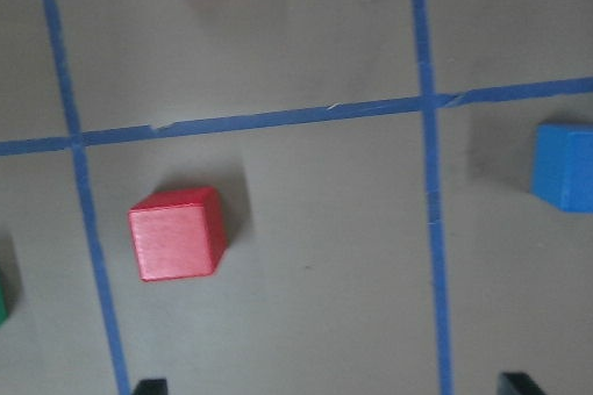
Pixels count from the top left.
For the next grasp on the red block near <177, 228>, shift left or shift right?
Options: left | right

left

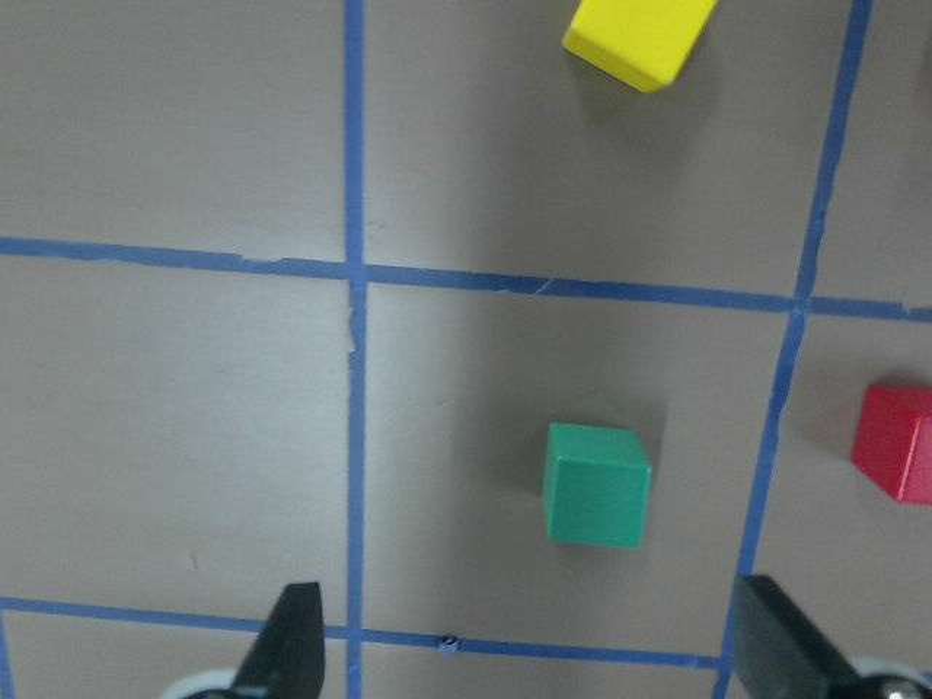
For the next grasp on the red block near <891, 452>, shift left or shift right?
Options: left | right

right

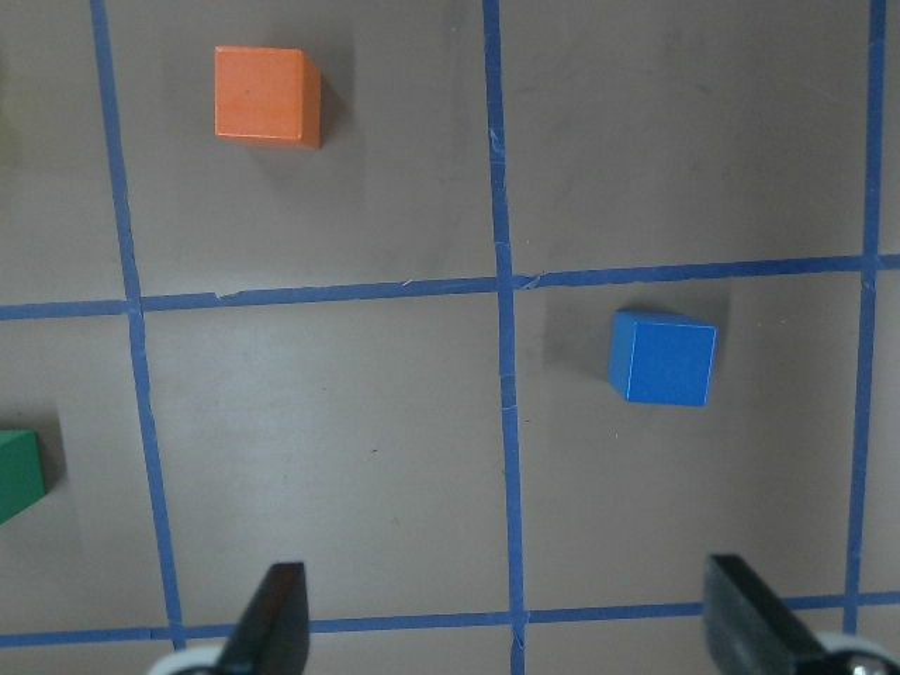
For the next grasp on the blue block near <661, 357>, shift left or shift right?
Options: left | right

right

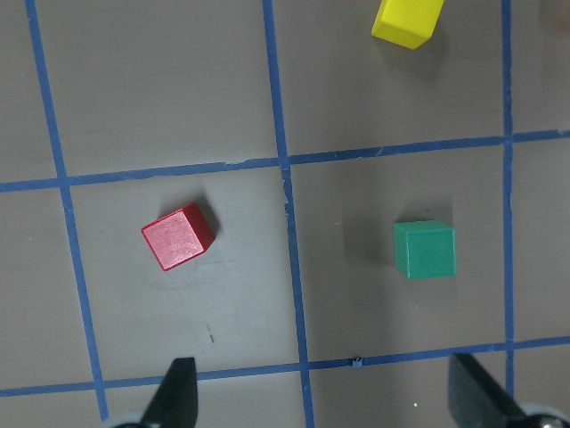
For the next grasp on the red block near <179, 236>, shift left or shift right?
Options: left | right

left

